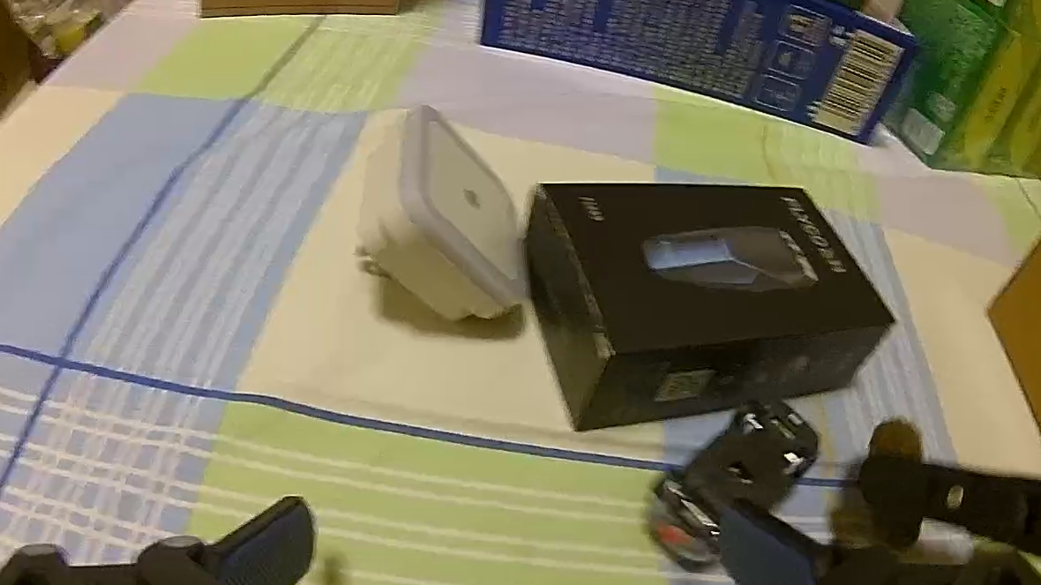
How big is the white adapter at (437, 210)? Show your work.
Real size ≈ 7.6 cm
Opposite edges: (430, 107), (446, 320)
Size in pixels = √((446 - 430)² + (320 - 107)²) = 214 px
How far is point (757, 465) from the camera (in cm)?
19.4
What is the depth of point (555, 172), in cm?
30.7
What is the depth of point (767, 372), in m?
0.22
